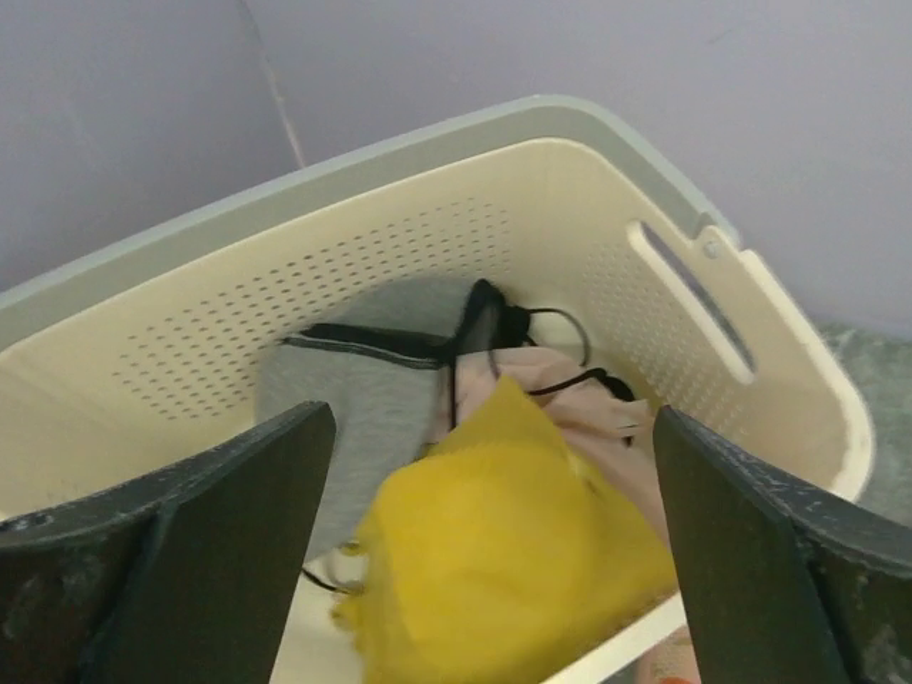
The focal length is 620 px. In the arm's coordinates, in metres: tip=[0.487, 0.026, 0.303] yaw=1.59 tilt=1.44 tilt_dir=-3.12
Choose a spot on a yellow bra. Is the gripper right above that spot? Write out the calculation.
Yellow bra: pixel (499, 556)
Where the gripper would land: (511, 572)
Error right in the picture ≈ -0.006 m
Error up in the picture ≈ 0.007 m
Picture right, in the arm's axes = (cos(yaw), sin(yaw)) = (cos(1.59), sin(1.59)) = (-0.019, 1.000)
Picture up, in the arm's axes = (-sin(yaw), cos(yaw)) = (-1.000, -0.019)
Move = error right × picture right + error up × picture up = -0.006 × (-0.019, 1.000) + 0.007 × (-1.000, -0.019) = (-0.007, -0.006) m
Target = tip + move = (0.487, 0.026) + (-0.007, -0.006) = (0.480, 0.020) m
Distance to move = √((-0.007)² + (-0.006)²) = 0.009 m
Lined up (within 0.02 m)? 0.009 < 0.02, so yes
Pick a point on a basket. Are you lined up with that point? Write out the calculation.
Basket: pixel (768, 314)
Where the gripper would land: (511, 572)
Error right in the picture ≈ 0.120 m
Error up in the picture ≈ 0.098 m
Picture right, in the arm's axes = (cos(yaw), sin(yaw)) = (cos(1.59), sin(1.59)) = (-0.019, 1.000)
Picture up, in the arm's axes = (-sin(yaw), cos(yaw)) = (-1.000, -0.019)
Move = error right × picture right + error up × picture up = 0.120 × (-0.019, 1.000) + 0.098 × (-1.000, -0.019) = (-0.100, 0.118) m
Target = tip + move = (0.487, 0.026) + (-0.100, 0.118) = (0.387, 0.144) m
Distance to move = √((-0.100)² + 0.118²) = 0.155 m
Lined up (within 0.02 m)? 0.155 ≥ 0.02, so no
